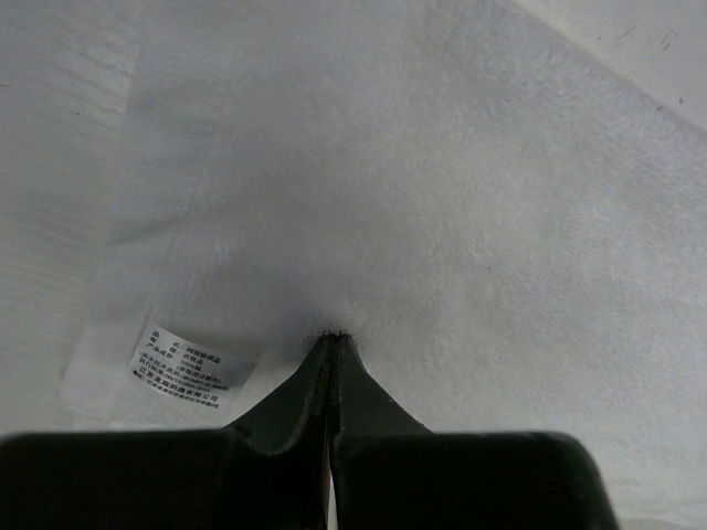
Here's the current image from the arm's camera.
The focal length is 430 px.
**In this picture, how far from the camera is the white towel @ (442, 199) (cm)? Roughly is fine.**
12

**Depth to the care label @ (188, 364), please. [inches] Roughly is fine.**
6

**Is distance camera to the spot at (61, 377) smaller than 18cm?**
Yes

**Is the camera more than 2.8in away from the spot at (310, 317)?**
Yes

